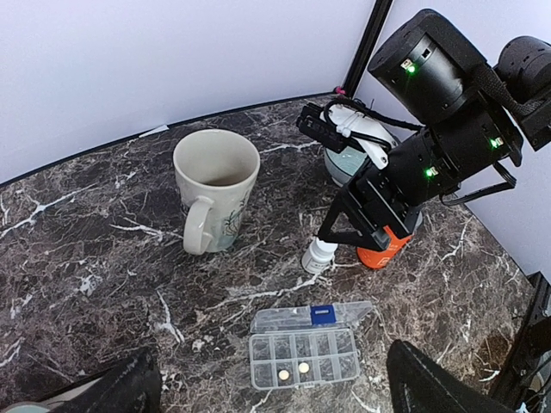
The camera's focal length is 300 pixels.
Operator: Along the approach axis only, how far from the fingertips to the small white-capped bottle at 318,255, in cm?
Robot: 24.5 cm.
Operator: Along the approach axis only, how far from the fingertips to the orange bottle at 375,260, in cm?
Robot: 27.3 cm.
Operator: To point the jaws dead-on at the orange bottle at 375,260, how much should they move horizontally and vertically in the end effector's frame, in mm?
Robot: 149 mm to the right, then 143 mm down.
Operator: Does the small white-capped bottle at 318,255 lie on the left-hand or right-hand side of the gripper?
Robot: Right.
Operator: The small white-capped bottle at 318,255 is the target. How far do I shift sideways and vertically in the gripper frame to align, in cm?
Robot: 5.9 cm to the right, then 11.5 cm down.
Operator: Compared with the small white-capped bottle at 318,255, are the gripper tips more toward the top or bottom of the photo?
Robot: Bottom.
